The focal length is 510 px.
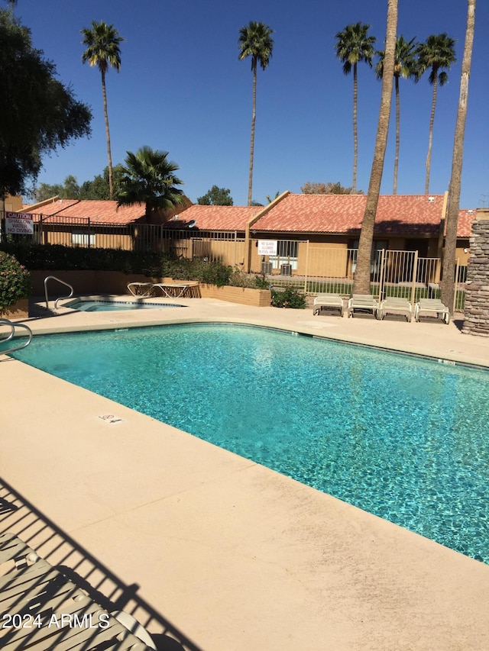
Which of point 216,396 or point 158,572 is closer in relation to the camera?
point 158,572

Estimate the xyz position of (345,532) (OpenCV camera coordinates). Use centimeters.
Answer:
(70, 142, 351)

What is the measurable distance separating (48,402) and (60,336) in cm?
559

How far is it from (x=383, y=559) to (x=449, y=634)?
669 millimetres

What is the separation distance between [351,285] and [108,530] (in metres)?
22.3

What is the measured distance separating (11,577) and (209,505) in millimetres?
1703

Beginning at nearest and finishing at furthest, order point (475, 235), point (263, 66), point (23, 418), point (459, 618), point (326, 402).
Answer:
point (459, 618) → point (23, 418) → point (326, 402) → point (475, 235) → point (263, 66)

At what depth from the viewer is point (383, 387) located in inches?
337

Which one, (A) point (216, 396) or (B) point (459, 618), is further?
(A) point (216, 396)

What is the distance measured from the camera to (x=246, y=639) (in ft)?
8.21

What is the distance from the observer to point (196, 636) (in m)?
2.50

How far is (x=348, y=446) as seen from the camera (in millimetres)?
6020

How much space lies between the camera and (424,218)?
29.0 meters

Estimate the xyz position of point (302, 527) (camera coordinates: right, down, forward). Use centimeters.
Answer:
(41, 141, 355)

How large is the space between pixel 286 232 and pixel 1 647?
29.2 meters

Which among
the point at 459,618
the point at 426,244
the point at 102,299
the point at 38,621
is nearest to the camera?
the point at 38,621

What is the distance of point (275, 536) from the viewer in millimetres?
3418

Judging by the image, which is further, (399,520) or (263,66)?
(263,66)

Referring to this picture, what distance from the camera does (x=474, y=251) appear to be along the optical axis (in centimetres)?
1227

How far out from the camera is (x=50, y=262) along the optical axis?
18438mm

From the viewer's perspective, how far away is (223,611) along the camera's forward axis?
267cm

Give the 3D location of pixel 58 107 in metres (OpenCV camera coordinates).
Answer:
(-5.70, -6.70, 15.65)

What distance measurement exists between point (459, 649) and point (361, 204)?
31.2 metres
